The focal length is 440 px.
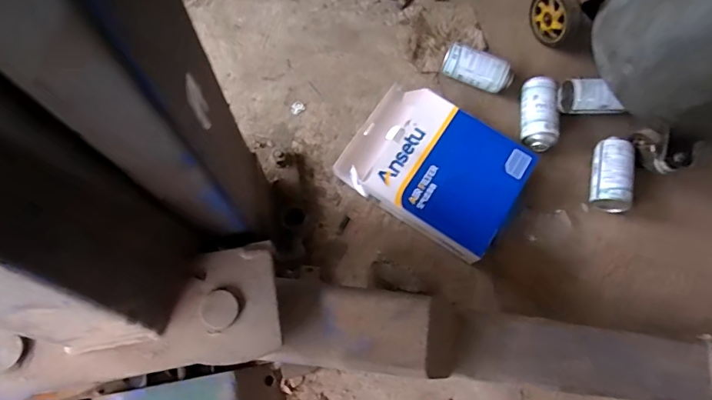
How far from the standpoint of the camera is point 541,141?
0.797 metres

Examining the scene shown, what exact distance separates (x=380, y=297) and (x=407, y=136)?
33.3cm

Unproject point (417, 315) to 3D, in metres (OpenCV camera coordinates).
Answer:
(0.076, 0.144, 0.545)

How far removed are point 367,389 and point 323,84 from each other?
56.0 centimetres

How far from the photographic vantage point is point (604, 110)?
828 millimetres

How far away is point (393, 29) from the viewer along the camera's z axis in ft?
2.920

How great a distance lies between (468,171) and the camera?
768 millimetres

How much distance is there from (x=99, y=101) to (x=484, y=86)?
2.422 feet

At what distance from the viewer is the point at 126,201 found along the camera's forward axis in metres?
0.384

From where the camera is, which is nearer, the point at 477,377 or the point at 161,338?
the point at 161,338

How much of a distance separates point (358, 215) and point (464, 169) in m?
0.203

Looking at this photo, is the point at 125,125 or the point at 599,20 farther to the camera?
the point at 599,20

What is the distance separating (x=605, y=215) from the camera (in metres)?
0.806

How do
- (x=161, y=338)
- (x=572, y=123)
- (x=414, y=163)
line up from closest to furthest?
1. (x=161, y=338)
2. (x=414, y=163)
3. (x=572, y=123)

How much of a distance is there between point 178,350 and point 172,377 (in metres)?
0.207

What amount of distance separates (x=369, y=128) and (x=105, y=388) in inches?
23.59

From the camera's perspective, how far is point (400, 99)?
821 mm

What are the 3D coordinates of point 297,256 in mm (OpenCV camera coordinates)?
(-85, 82, 633)

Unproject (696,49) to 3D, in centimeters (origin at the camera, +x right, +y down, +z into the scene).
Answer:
(48.3, -21.3, 61.8)

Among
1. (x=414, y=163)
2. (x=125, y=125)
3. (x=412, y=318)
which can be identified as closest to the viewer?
(x=125, y=125)

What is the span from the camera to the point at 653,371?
2.052ft

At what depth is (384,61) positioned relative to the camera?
872mm
